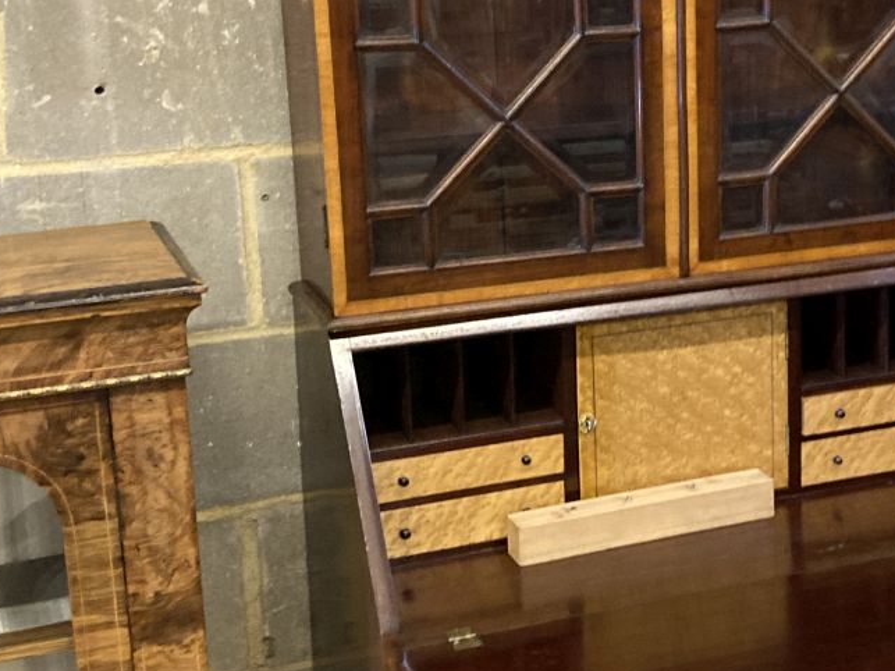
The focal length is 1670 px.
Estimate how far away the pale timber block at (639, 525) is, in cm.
200.8
